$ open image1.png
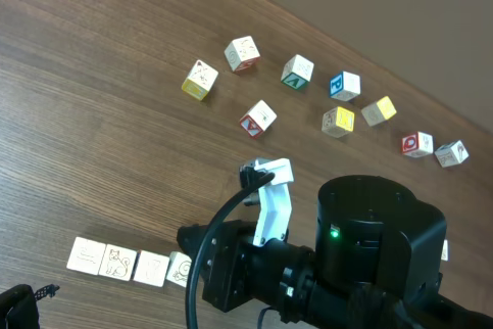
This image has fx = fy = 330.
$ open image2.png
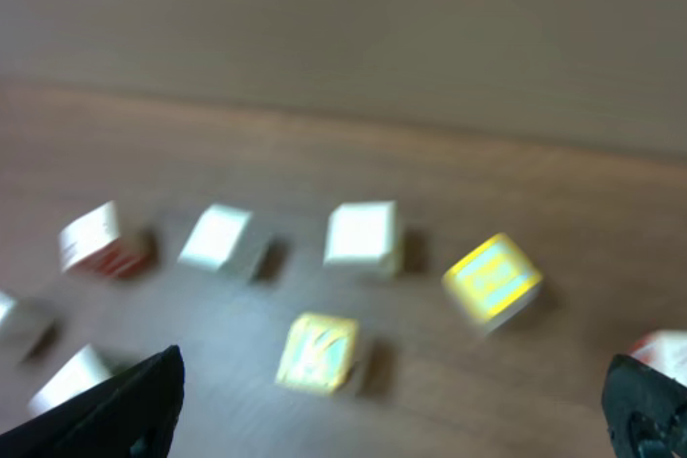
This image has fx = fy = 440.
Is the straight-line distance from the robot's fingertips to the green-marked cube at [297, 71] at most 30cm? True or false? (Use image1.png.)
false
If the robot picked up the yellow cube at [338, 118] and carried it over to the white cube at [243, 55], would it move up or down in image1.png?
up
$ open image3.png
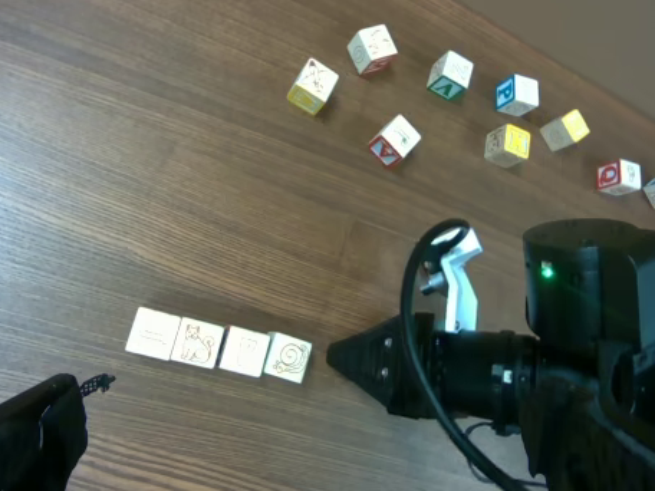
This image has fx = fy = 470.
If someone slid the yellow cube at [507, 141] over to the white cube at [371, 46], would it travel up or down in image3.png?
up
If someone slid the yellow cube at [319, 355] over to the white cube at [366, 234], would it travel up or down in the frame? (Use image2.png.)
up
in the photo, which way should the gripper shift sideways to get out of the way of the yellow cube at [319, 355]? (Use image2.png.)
right
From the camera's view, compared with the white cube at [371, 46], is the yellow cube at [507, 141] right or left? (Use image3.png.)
right
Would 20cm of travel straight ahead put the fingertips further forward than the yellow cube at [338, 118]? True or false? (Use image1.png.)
false
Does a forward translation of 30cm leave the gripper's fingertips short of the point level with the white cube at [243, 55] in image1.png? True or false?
true
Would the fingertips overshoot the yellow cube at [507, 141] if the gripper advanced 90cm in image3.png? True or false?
true
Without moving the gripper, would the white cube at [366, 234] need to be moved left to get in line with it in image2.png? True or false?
false
